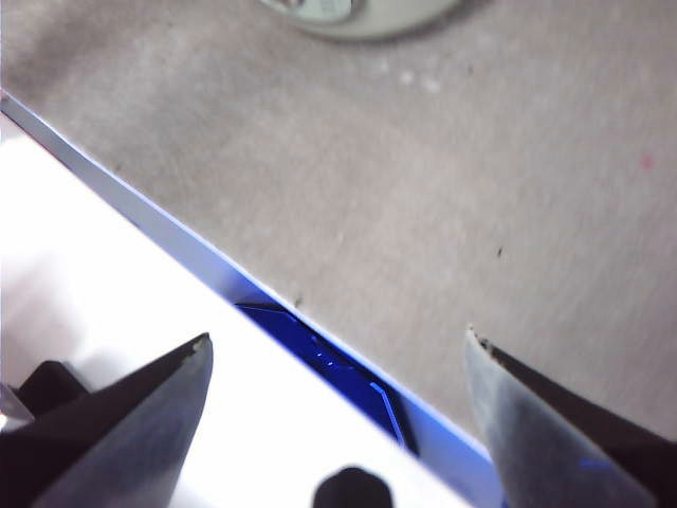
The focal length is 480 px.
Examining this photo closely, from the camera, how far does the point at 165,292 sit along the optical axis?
391 millimetres

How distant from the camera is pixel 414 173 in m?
0.392

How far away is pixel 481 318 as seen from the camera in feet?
1.155

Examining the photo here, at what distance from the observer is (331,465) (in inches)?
13.18

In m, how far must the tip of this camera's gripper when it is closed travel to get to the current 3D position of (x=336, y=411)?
0.229

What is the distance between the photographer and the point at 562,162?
0.373 metres

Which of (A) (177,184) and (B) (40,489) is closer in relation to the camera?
(B) (40,489)

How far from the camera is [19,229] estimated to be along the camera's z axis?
0.428 metres

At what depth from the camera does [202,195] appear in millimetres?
416

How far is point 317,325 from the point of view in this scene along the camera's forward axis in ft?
1.217

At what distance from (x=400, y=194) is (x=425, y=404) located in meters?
0.164

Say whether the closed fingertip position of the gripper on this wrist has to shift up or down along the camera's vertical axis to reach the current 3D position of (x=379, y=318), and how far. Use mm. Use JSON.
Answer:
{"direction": "down", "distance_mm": 24}

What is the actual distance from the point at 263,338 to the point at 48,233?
222mm

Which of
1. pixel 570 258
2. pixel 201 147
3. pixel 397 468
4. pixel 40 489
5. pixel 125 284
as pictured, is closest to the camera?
pixel 40 489

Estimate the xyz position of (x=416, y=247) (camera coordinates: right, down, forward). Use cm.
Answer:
(5.5, -0.4, 37.5)

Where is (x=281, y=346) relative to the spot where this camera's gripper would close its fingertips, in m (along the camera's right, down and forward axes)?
(-0.051, 0.048, 0.239)

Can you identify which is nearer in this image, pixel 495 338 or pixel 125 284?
pixel 495 338

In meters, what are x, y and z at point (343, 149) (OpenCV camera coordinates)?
(-0.003, -0.088, 0.408)

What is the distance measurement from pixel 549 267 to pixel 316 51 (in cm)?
27.7

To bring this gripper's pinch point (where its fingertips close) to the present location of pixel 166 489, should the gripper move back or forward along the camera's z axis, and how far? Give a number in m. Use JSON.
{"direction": "back", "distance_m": 0.031}

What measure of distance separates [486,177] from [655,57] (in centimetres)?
16.8

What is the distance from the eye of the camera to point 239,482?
0.339 metres

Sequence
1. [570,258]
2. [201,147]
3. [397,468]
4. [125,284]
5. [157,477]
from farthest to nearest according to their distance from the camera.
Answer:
[201,147], [125,284], [570,258], [397,468], [157,477]

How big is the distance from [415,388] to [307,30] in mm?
318

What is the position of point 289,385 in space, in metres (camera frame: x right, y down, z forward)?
(-0.043, 0.099, 0.355)

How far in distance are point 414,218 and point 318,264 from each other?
85 millimetres

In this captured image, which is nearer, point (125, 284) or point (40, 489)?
point (40, 489)
